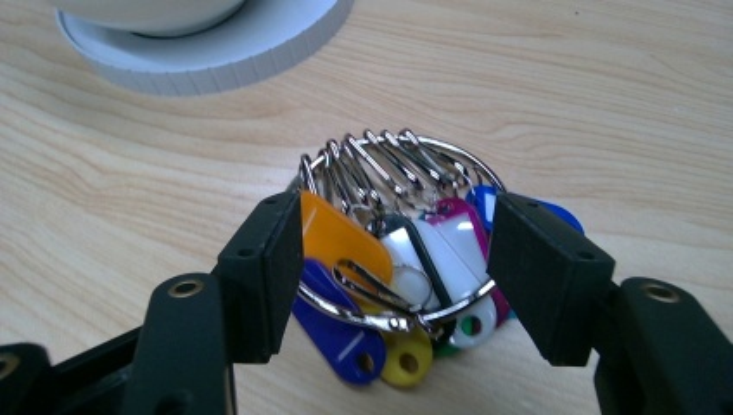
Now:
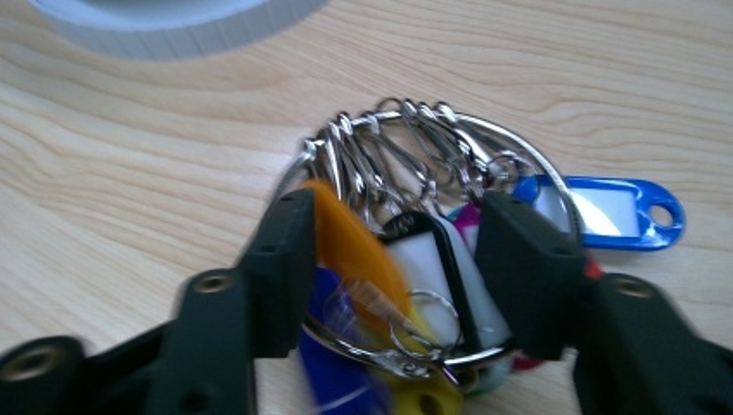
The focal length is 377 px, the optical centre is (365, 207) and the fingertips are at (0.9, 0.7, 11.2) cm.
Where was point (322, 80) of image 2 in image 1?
[317, 110]
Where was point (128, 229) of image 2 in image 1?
[162, 229]
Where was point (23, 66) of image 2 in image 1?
[72, 103]
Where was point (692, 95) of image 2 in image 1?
[609, 118]
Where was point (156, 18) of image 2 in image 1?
[184, 62]
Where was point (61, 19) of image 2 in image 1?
[104, 64]
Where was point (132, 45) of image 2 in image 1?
[162, 84]
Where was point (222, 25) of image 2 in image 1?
[236, 67]
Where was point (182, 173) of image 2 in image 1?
[204, 185]
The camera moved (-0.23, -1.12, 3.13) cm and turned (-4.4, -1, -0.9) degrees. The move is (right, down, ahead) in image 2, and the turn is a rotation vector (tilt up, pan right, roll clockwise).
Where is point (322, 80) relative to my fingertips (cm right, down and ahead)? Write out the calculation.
Match in image 1: (317, 110)
Lens distortion: small
Without the rotation = (317, 110) rotated by (4.4, 1, 0.9) degrees = (324, 78)
Parallax in x = 324 − 322 = 2 px, too small to triangulate
Depth ≈ 14.6 cm
Right of the camera = (x − centre x) × depth ÷ focal length = (322 − 365) × 14.6 ÷ 377 = -1.7 cm
Down from the camera = (y − centre y) × depth ÷ focal length = (80 − 207) × 14.6 ÷ 377 = -4.9 cm
From the fingertips = (right, down, depth) − fingertips = (-1.7, -4.9, 14.6) − (0.9, 0.7, 11.2) = (-2.6, -5.6, 3.4) cm
Between the fingers? no
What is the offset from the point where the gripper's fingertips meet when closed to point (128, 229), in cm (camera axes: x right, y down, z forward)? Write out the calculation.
Match in image 1: (162, 229)
Lens distortion: small
Without the rotation = (162, 229) rotated by (4.4, 1, 0.9) degrees = (171, 197)
Parallax in x = 171 − 128 = 43 px
Pixels from centre = 171 − 365 = -194 px
Depth = (focal length × move right − pixels from centre × move ahead) ÷ parallax = (377 × (-0.23) − (-194) × 3.13) ÷ 43 = (-86.71 − (-607.22)) ÷ 43 = 520.51 ÷ 43 = 12.1 cm
Right of the camera = (x − centre x) × depth ÷ focal length = (128 − 365) × 12.1 ÷ 377 = -7.6 cm
Down from the camera = (y − centre y) × depth ÷ focal length = (229 − 207) × 12.1 ÷ 377 = 0.7 cm
From the fingertips = (right, down, depth) − fingertips = (-7.6, 0.7, 12.1) − (0.9, 0.7, 11.2) = (-8.5, 0.0, 0.9) cm
Between the fingers? no
